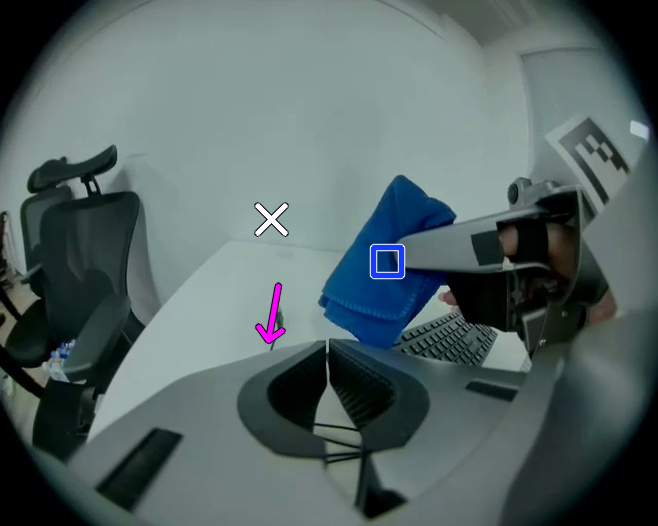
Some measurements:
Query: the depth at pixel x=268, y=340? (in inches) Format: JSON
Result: {"value_in": 7.3}
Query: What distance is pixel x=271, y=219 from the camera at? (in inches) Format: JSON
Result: {"value_in": 19.9}
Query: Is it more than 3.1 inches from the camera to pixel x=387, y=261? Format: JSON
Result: {"value": true}
